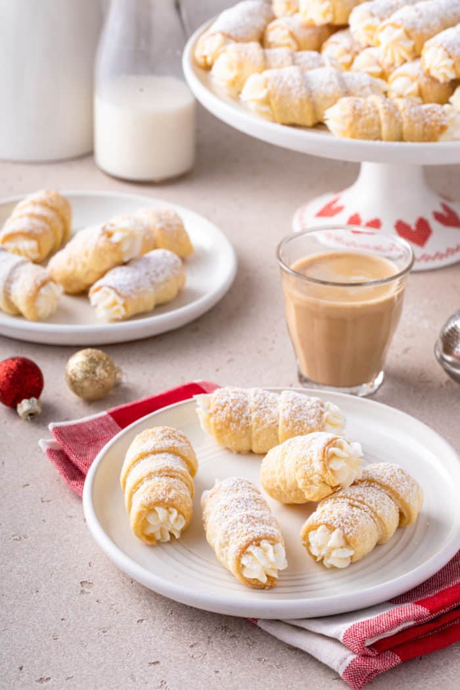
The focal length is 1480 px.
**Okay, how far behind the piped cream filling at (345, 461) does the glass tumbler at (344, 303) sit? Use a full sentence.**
Compared with the piped cream filling at (345, 461), the glass tumbler at (344, 303) is farther from the lens by 4.4 in.

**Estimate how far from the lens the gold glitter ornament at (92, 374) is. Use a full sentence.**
In this image, the depth of the gold glitter ornament at (92, 374) is roughly 32.6 in.

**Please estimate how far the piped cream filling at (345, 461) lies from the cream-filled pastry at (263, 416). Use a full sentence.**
A straight line from the piped cream filling at (345, 461) to the cream-filled pastry at (263, 416) would be 2.8 in long.

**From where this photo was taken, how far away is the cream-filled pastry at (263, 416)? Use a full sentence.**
From where the picture was taken, the cream-filled pastry at (263, 416) is about 29.9 in away.

